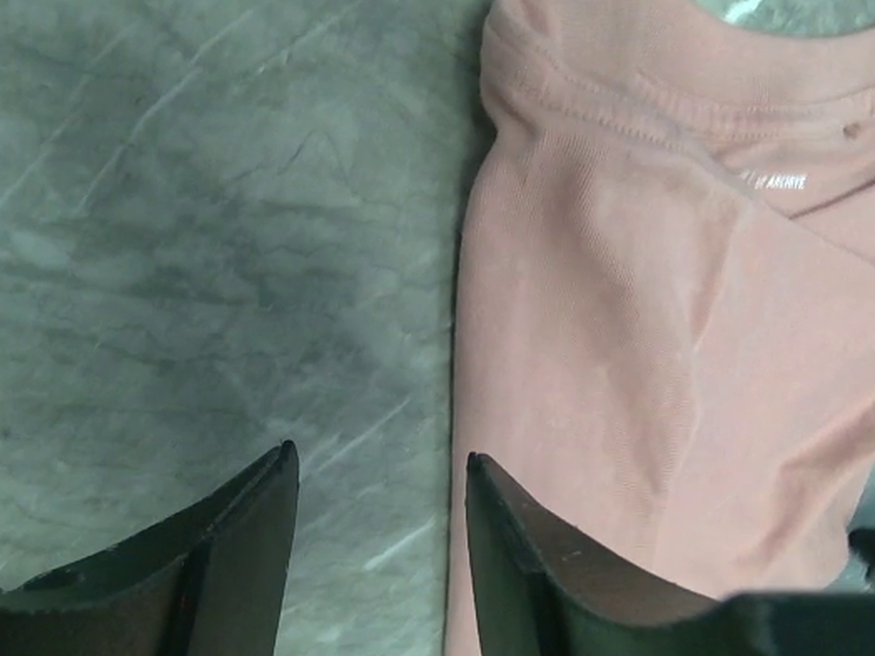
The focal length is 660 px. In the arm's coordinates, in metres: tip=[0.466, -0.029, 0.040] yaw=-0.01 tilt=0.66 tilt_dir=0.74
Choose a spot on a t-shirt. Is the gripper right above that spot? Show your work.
T-shirt: pixel (700, 297)
Where the gripper would land: (337, 417)
Error right in the image ≈ 0.115 m
Error up in the image ≈ 0.019 m
Image right, in the arm's axes = (cos(yaw), sin(yaw)) = (cos(-0.01), sin(-0.01)) = (1.000, -0.010)
Image up, in the arm's axes = (-sin(yaw), cos(yaw)) = (0.010, 1.000)
Move = error right × image right + error up × image up = 0.115 × (1.000, -0.010) + 0.019 × (0.010, 1.000) = (0.115, 0.018) m
New position = tip + move = (0.466, -0.029) + (0.115, 0.018) = (0.581, -0.011) m
Distance to move = √(0.115² + 0.018²) = 0.116 m
Lined up (within 0.02 m)? 0.116 ≥ 0.02, so no
